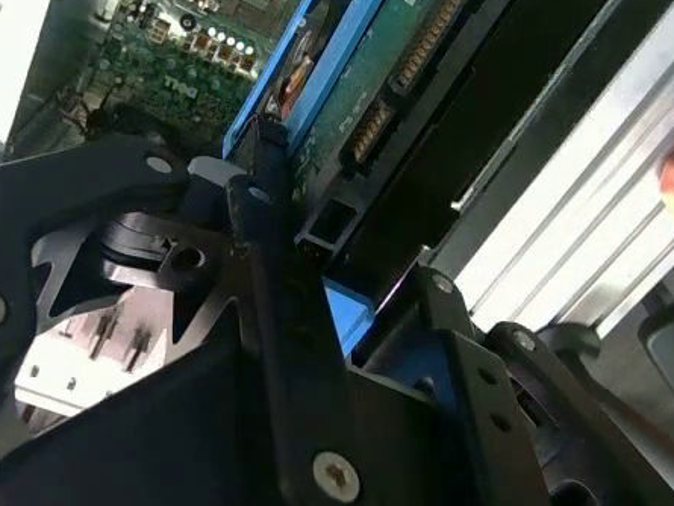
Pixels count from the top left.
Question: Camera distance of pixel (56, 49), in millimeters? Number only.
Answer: 323

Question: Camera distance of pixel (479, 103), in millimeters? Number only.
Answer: 110

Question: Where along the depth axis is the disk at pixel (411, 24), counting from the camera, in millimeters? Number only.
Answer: 110

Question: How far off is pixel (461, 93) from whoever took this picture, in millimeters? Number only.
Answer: 108

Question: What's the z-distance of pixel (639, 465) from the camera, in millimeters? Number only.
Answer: 101

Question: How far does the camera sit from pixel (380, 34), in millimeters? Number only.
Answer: 123

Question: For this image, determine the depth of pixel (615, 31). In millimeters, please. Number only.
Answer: 287

